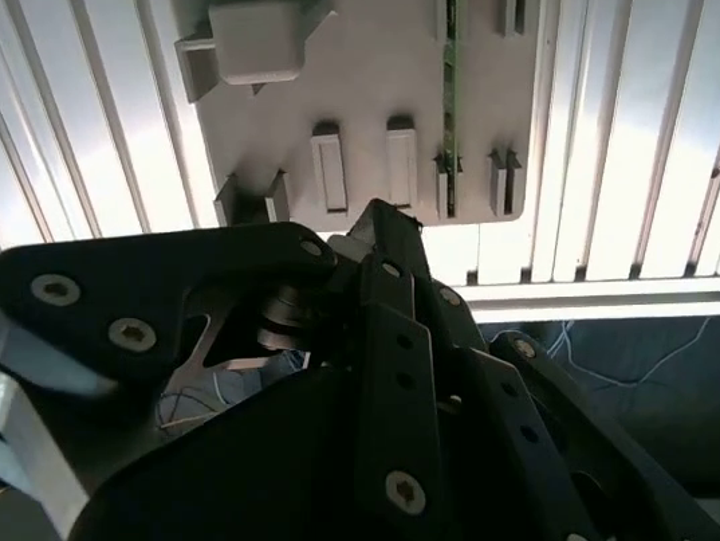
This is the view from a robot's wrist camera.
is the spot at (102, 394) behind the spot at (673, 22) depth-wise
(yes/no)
No.

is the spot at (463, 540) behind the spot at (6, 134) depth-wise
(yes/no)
No.

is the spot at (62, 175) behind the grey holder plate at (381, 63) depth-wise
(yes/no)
Yes.

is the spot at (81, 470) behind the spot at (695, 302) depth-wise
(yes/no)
No.

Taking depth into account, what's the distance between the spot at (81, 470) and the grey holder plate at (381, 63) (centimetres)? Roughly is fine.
29 cm.

